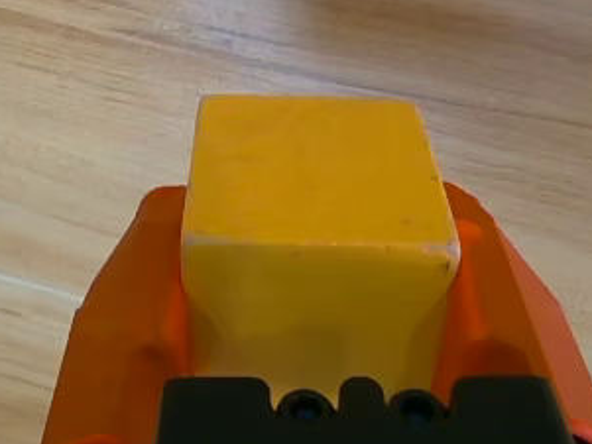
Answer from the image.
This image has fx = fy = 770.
> Please tell me the depth of the spot at (246,346) as seen from the camera. No need to be exact.
0.12 m
> Which of the spot at (10,378) and the spot at (229,364) is at the front, depth-wise?
The spot at (229,364)
> Which is the more distant of the spot at (307,91) and the spot at (471,388)?
The spot at (307,91)
> How far apart, point to point, are the spot at (471,388) and the spot at (246,346)? No need to be exact.
0.05 m
> What depth would a depth sensor at the camera report for the spot at (42,91)? No need to be exact.
0.23 m
> How far into the scene is the spot at (83,26), counting from the camera? No need to be exact.
0.22 m
> Tell me how far it is between the spot at (10,378) and the spot at (42,91). No need to be exact.
0.12 m
